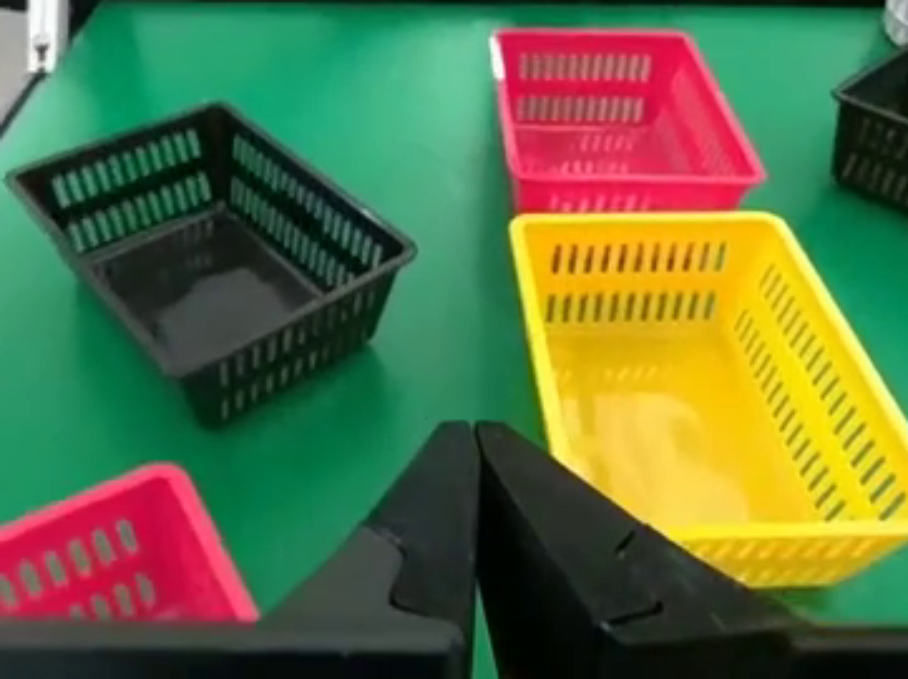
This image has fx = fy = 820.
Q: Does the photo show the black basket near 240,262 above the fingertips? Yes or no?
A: Yes
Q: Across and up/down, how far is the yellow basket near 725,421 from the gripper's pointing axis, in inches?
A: 4.6 inches right, then 3.7 inches down
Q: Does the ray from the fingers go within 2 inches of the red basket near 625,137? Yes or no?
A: No
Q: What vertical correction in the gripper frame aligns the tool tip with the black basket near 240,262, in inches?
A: 2.3 inches down
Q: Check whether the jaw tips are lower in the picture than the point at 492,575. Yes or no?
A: No
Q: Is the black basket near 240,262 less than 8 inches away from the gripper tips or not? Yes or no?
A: No
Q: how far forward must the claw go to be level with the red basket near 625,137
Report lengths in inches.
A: 14.8 inches
